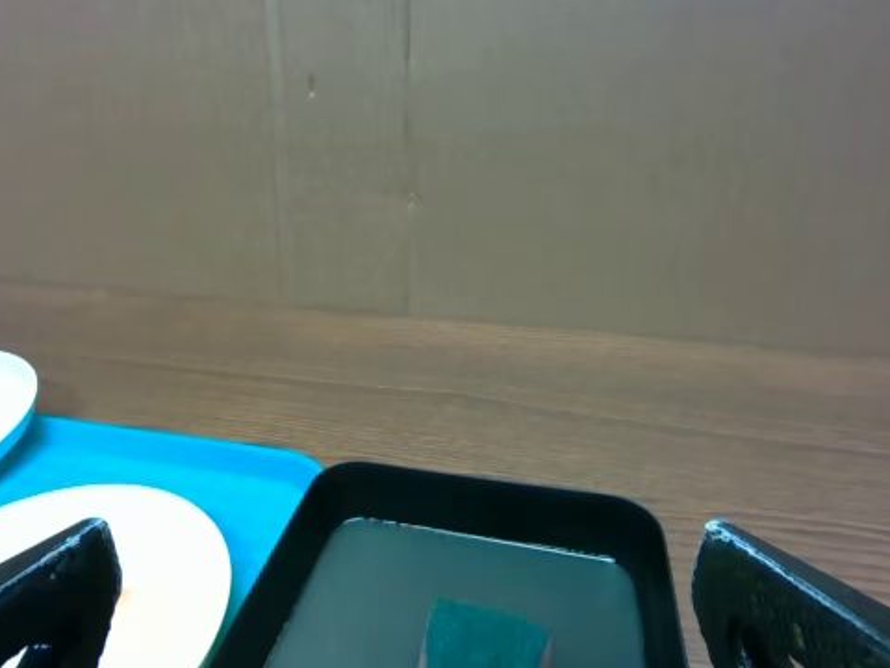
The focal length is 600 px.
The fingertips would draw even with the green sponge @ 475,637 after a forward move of 0.110 metres.
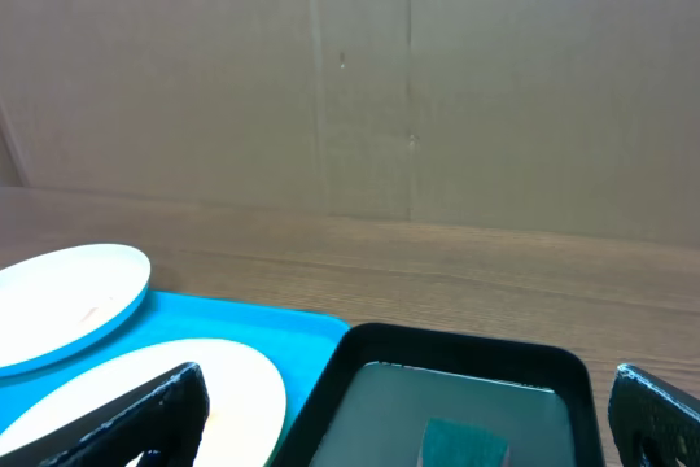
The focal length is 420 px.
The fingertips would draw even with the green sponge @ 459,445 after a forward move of 0.110 metres.
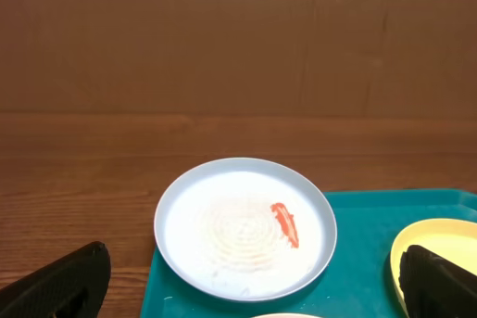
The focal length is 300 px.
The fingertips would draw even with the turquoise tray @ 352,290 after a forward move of 0.120 metres.
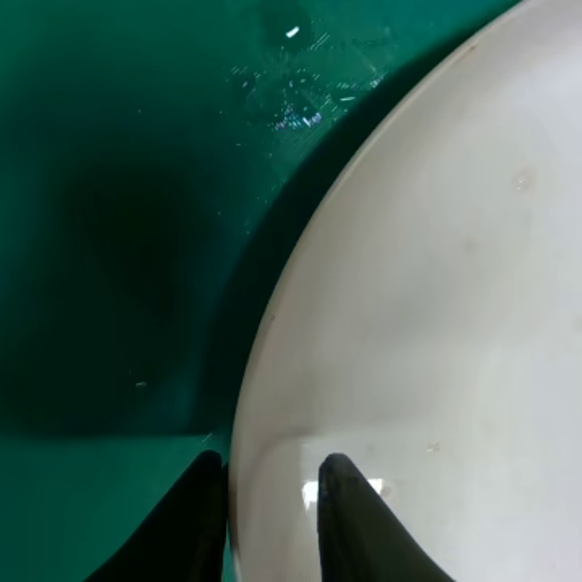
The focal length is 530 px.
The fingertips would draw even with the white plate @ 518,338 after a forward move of 0.022 metres.
